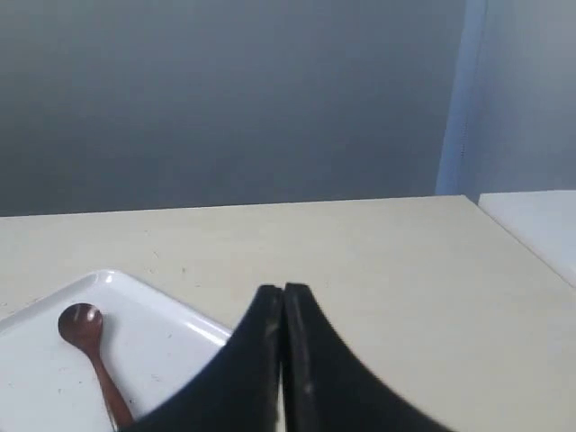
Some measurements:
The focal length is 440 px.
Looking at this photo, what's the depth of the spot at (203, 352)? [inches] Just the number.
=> 16.4
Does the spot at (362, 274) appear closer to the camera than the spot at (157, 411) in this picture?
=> No.
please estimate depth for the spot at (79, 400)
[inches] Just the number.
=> 14.6
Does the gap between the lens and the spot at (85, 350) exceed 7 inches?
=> Yes.
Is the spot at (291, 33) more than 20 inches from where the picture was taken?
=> Yes.
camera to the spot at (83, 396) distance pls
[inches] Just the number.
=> 14.7
